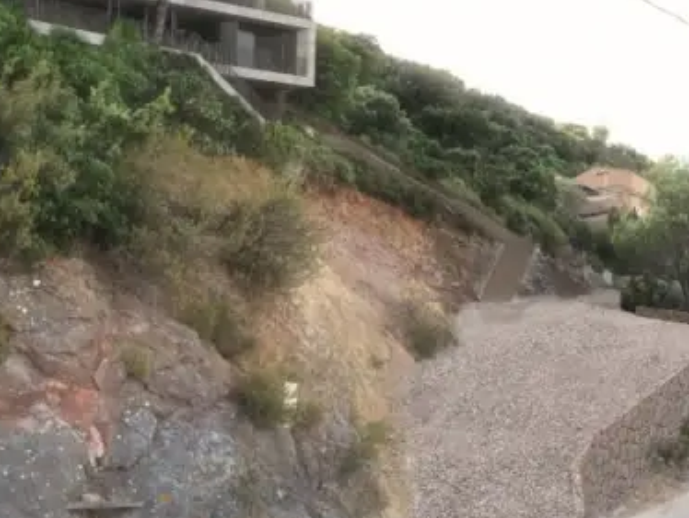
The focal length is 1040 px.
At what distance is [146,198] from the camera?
38.7 feet

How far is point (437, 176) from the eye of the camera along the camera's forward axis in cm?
2693

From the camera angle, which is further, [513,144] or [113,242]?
[513,144]

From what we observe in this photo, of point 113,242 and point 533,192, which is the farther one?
point 533,192

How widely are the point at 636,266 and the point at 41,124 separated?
1949cm

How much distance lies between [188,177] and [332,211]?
29.2 ft

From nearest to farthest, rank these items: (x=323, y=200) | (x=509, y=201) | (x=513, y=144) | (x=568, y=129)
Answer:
(x=323, y=200) < (x=509, y=201) < (x=513, y=144) < (x=568, y=129)

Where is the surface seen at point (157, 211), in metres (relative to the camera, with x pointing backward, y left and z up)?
(-11.83, 2.11, 0.54)

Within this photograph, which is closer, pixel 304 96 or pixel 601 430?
pixel 601 430

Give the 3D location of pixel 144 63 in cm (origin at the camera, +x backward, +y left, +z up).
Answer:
(-1766, 336, 329)

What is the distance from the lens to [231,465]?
10.2 meters

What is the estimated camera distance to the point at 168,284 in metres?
11.6

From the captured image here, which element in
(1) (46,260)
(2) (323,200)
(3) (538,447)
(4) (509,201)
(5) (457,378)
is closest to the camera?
(1) (46,260)

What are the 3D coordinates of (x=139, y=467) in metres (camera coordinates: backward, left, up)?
(-9.56, 1.88, -1.90)

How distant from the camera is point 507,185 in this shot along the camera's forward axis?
29.8 metres

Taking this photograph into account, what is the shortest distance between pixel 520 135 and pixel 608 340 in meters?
17.9

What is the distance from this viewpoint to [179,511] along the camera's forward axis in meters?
9.48

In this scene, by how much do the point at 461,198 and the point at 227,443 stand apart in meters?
16.5

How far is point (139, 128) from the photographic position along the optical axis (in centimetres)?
1328

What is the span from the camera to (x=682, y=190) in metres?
26.1

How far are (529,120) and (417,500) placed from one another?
132 feet

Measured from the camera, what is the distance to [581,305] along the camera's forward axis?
22157 mm

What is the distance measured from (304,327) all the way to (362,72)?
20.8 m
